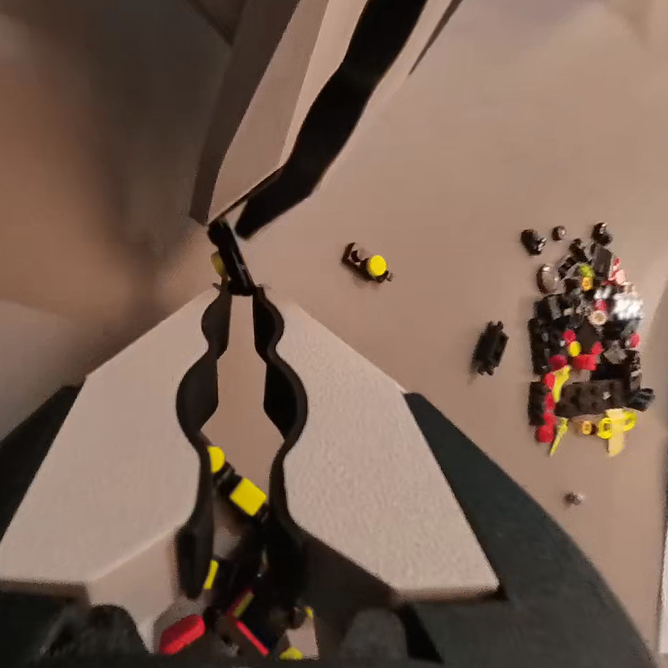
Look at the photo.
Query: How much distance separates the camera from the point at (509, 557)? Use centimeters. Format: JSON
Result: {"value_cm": 7.2}
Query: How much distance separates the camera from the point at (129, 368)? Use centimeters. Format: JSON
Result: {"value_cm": 9.4}
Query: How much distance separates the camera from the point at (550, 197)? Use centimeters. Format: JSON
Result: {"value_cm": 30.6}
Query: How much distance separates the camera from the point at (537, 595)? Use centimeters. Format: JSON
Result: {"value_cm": 6.8}
